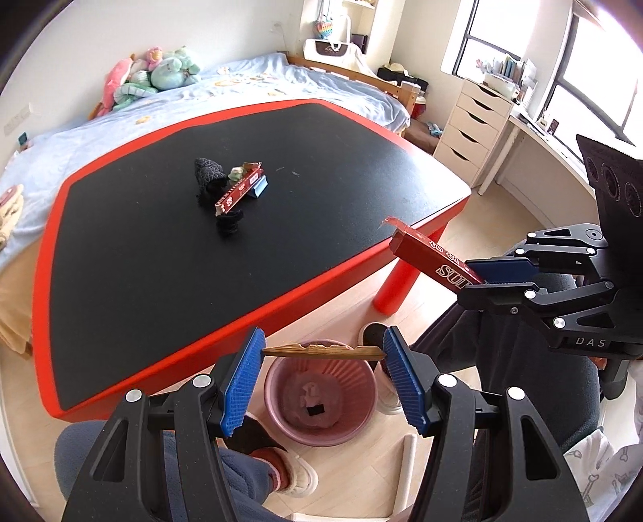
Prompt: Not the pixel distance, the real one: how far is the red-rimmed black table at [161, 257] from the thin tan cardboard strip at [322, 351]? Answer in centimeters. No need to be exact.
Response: About 21 cm

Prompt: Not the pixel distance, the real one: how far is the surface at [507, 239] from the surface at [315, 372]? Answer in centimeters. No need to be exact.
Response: About 130 cm

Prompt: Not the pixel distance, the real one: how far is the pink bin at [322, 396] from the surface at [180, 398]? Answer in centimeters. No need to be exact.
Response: About 58 cm

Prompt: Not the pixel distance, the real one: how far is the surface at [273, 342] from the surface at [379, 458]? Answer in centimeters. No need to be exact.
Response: About 44 cm

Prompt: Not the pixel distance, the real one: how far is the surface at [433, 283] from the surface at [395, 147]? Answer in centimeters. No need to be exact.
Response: About 59 cm

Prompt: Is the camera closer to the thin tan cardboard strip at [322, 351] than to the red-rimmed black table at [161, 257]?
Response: Yes

